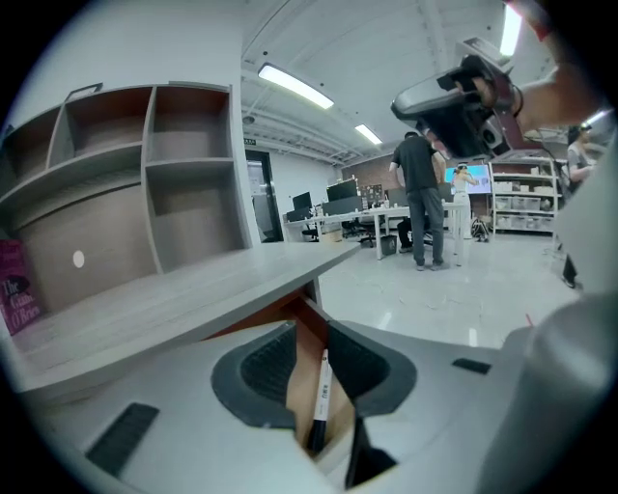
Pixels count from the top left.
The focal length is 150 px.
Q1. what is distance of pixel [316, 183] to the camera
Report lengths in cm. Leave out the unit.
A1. 424.3

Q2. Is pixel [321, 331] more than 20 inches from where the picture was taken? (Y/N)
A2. N

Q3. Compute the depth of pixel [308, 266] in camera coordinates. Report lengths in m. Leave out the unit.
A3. 0.169

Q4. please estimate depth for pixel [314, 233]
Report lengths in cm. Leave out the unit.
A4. 381.9

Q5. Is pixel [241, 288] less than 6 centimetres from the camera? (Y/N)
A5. N

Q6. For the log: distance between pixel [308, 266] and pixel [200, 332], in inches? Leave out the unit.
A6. 4.8

